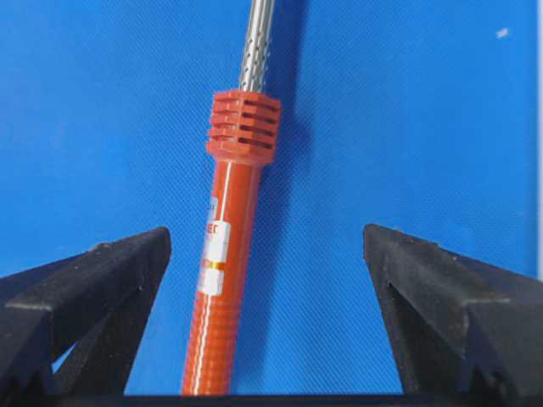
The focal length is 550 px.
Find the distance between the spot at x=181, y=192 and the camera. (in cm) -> 21.6 centimetres.
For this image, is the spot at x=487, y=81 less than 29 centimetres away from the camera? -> Yes.
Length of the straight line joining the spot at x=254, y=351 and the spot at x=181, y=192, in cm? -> 6.7 centimetres.
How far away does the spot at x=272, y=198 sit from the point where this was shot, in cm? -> 21.0 centimetres.
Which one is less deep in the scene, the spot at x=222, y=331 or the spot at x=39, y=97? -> The spot at x=222, y=331.
